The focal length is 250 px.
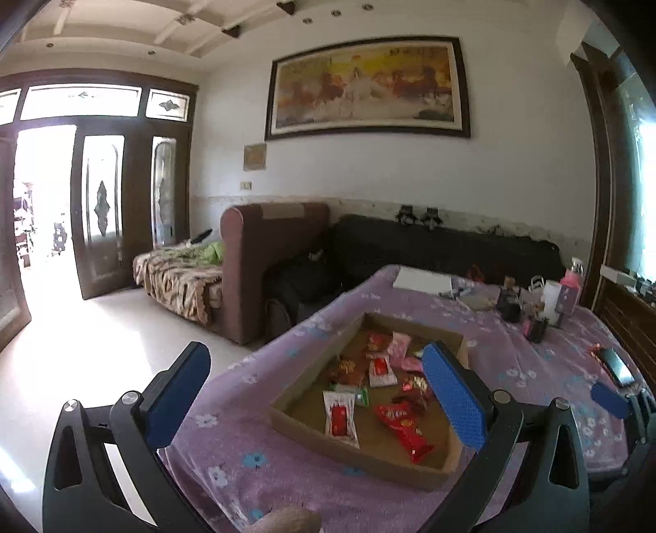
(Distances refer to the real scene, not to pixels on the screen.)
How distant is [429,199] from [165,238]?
2993mm

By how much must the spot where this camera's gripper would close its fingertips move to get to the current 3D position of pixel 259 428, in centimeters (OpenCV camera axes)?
(-6.2, 14.2, 10.5)

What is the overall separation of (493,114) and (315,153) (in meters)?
1.602

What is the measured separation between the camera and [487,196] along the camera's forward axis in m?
1.506

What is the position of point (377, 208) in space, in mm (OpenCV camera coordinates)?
(498, -482, 1950)

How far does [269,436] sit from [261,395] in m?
0.069

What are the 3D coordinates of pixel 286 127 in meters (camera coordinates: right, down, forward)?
(-0.281, -1.377, 2.175)

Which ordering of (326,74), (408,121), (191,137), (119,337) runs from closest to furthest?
(119,337)
(408,121)
(326,74)
(191,137)

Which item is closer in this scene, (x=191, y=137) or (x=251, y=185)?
(x=251, y=185)

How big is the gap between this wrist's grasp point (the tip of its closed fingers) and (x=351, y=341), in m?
0.318

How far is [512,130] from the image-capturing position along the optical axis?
4.149ft

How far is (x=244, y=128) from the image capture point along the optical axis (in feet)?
7.937

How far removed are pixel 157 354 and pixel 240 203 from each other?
6.048ft

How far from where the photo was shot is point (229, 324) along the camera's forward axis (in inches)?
62.35

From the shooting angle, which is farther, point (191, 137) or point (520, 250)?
point (191, 137)

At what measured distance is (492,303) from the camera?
59.9cm

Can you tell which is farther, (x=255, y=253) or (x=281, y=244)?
(x=281, y=244)

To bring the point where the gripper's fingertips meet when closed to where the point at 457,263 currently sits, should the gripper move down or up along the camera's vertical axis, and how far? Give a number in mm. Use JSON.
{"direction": "up", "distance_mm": 70}

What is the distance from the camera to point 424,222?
5.583 feet

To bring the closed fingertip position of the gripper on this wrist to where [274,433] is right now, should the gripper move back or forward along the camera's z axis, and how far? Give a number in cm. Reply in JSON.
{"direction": "forward", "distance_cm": 10.1}

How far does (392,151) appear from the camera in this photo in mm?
1782

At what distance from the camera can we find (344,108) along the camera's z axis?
186.6 centimetres

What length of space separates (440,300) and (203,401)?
621 mm

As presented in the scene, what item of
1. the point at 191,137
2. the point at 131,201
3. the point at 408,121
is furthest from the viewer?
the point at 191,137

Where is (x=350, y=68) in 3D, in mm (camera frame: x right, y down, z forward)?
(312, -1809, 1734)

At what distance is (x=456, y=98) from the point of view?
4.618 ft

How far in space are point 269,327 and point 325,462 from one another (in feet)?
4.883
